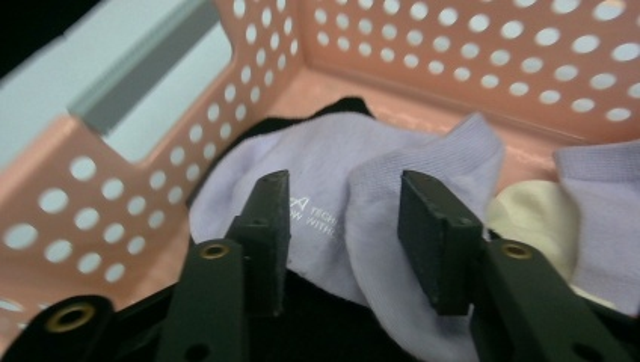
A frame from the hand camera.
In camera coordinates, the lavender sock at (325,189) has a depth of 5.1 inches.
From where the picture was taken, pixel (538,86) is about 6.5 inches away.
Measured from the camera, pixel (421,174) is 4.0 inches away.
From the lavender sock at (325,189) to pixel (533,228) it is 4.0 inches.
